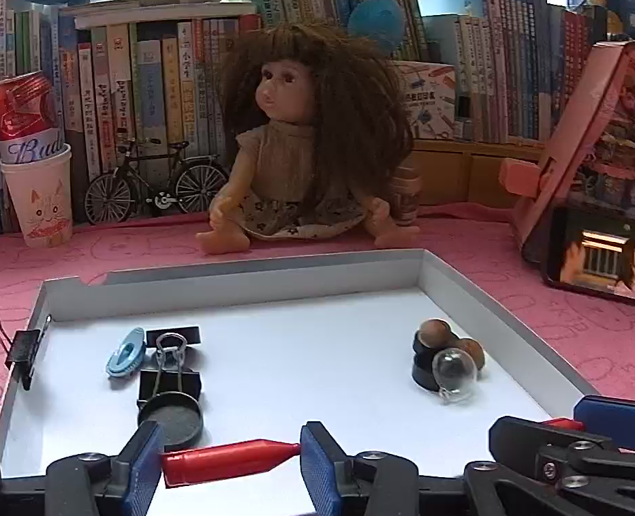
- Along the viewing direction, how far away is pixel (322,100), in millimeters? Tell me briefly.
- 462mm, roughly.
- Is pixel (473,415) in excess of 550mm from the lens? (yes/no)
- no
- Out of pixel (252,107) and pixel (383,448), which is closer in? Answer in a sentence.
- Pixel (383,448) is closer to the camera.
- Report the depth difference of pixel (55,295) with respect to pixel (135,487). Report lengths in millimeters. Answer in a sentence.
- Depth difference is 226mm.
